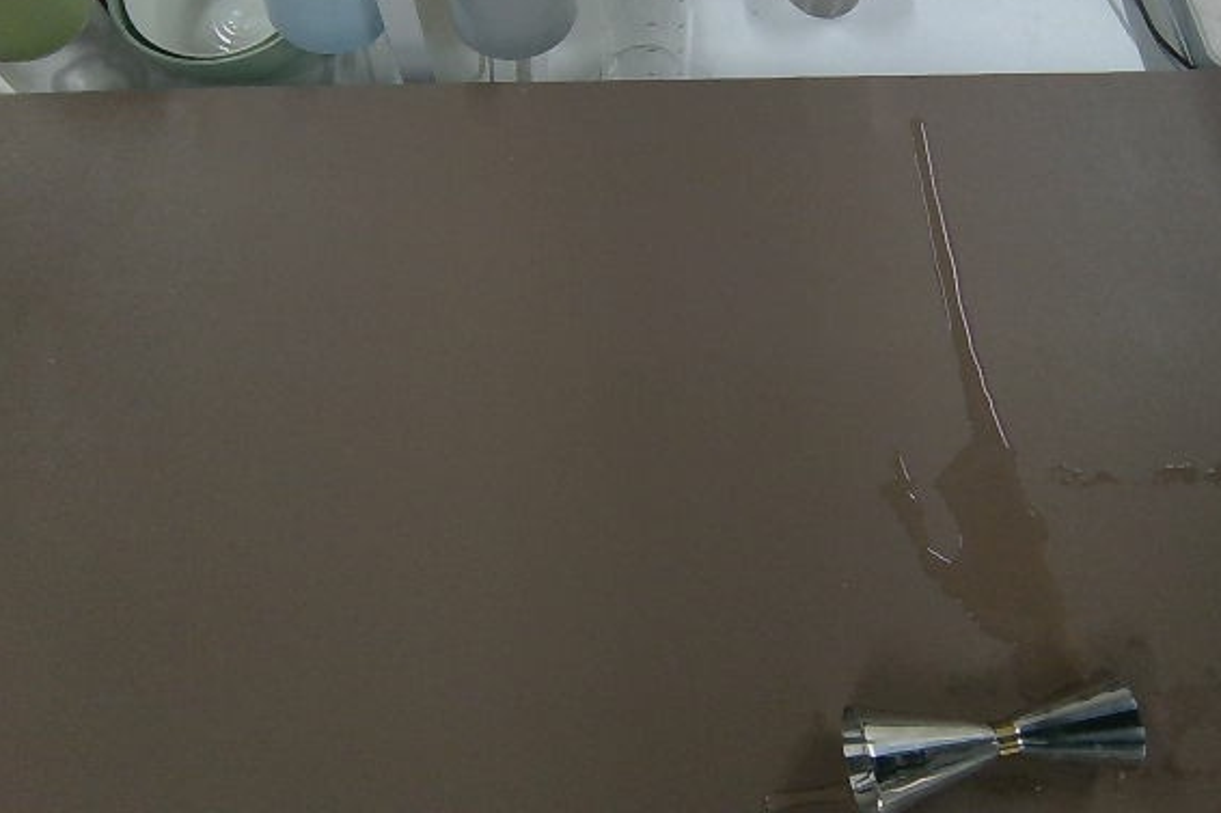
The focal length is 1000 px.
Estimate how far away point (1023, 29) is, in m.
0.716
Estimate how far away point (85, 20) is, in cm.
58.3
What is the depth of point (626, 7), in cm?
57.4
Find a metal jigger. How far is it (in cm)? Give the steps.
Location: (904, 758)
Edge pixels: (847, 762), (1143, 735)
Apparent size = sqrt((1143 - 847)^2 + (762 - 735)^2) = 297 px
Real size ≈ 12.7 cm
Distance = focal length * real size / apparent size = 1000 * 12.7 / 297 = 42.8 cm
